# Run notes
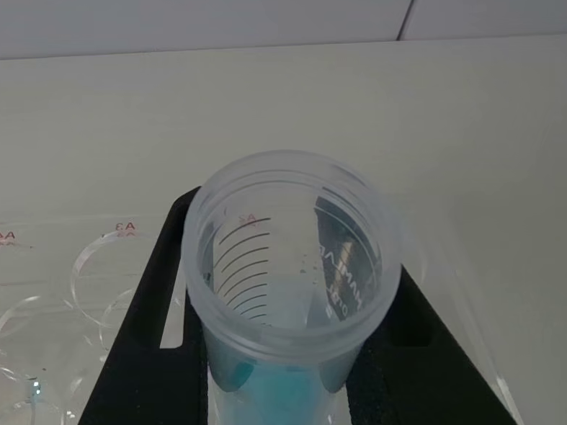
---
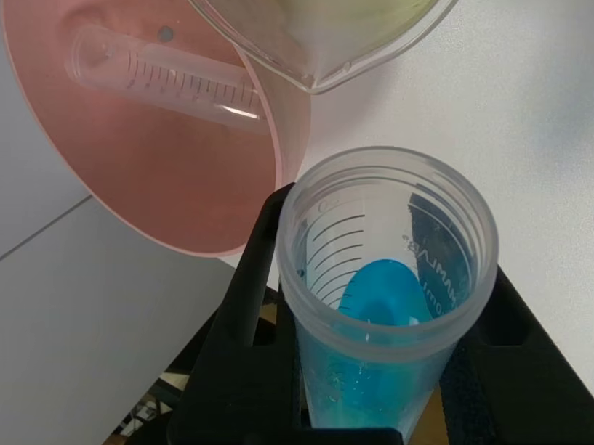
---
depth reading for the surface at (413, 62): 21 cm
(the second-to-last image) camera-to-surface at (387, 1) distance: 30 cm
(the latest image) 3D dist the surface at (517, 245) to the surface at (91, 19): 24 cm
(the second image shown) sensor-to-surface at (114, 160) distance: 26 cm
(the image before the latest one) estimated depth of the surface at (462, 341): 21 cm
